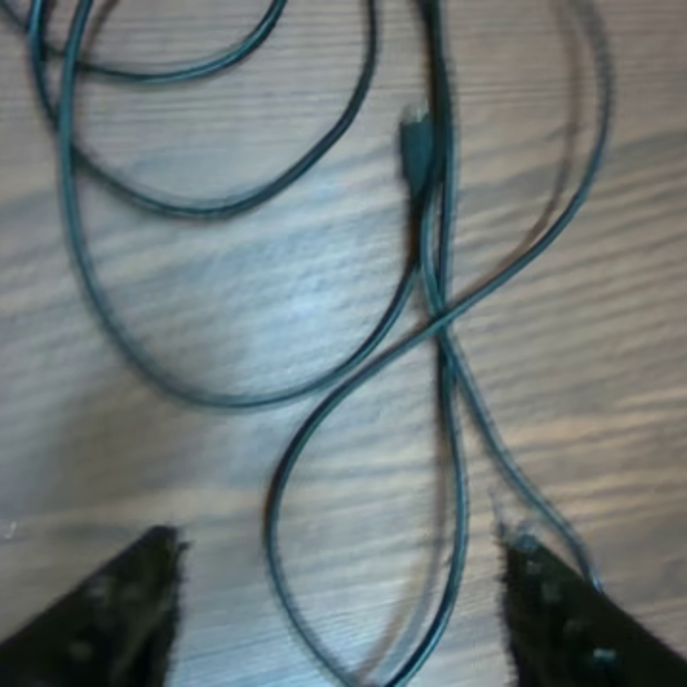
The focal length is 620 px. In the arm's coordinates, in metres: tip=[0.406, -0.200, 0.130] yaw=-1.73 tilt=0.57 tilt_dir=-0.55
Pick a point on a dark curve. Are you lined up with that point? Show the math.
Dark curve: pixel (428, 153)
Spot straight below the gripper: (260, 461)
Offset right in the image ≈ 0.063 m
Offset up in the image ≈ 0.119 m
Image right, in the arm's axes = (cos(yaw), sin(yaw)) = (cos(-1.73), sin(-1.73)) = (-0.159, -0.987)
Image up, in the arm's axes = (-sin(yaw), cos(yaw)) = (0.987, -0.159)
Move = offset right * image right + offset up * image up = 0.063 * (-0.159, -0.987) + 0.119 * (0.987, -0.159) = (0.107, -0.081) m
New position = tip + move = (0.406, -0.200) + (0.107, -0.081) = (0.513, -0.281) m
Distance to move = sqrt(0.107^2 + (-0.081)^2) = 0.134 m
Lined up (within 0.02 m)? 0.134 >= 0.02, so no
